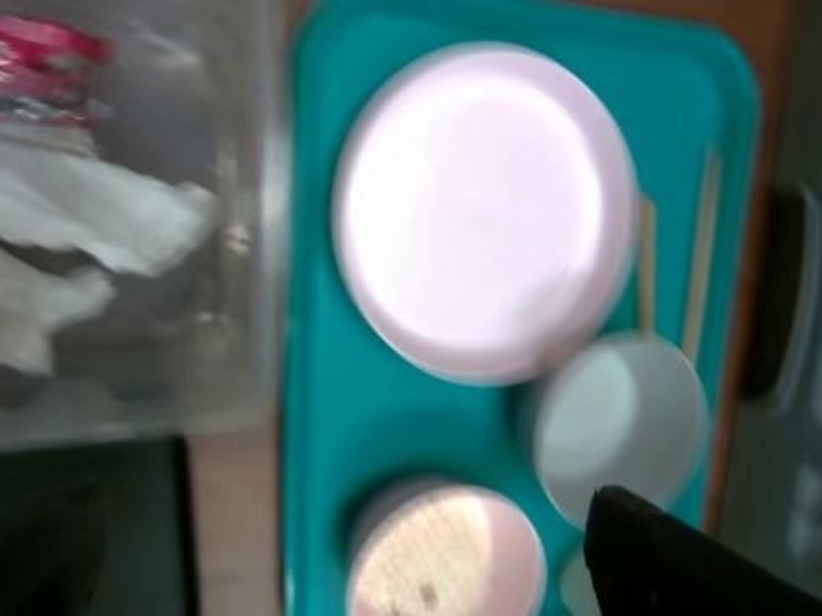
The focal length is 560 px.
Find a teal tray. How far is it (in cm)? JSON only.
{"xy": [384, 425], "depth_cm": 33.8}
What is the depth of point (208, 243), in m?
0.29
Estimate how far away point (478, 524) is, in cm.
33.7
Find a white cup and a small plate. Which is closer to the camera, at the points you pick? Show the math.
White cup: at (619, 435), depth ≈ 38.3 cm
Small plate: at (487, 195), depth ≈ 33.2 cm
Comparison: 33.2 < 38.3
Closer to the camera: small plate
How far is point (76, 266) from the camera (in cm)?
26.6
